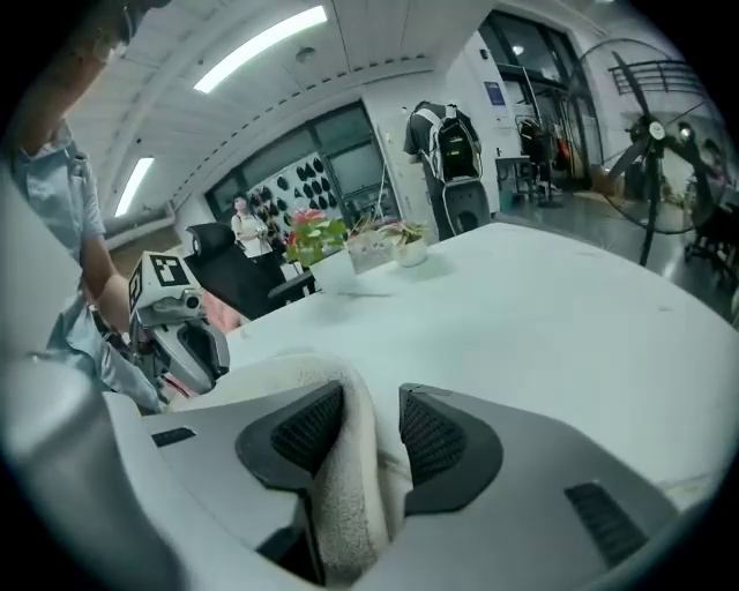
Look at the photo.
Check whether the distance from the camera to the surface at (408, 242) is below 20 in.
Yes
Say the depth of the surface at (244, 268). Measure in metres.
Around 0.826 m
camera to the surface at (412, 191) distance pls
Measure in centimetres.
Around 207.5 cm
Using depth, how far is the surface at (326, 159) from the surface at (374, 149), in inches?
Around 32.6 in
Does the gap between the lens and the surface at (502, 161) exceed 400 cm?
No
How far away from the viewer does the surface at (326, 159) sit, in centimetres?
Around 244.2 cm
